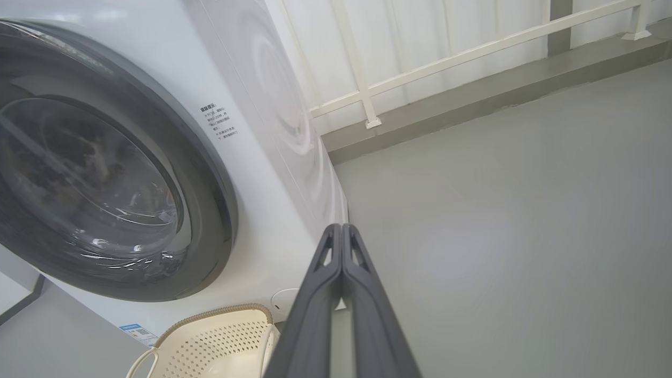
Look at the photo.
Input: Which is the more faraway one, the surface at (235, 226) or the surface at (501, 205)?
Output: surface at (501, 205)
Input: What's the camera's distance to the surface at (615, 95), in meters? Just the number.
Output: 0.921
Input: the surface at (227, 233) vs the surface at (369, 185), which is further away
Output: surface at (369, 185)
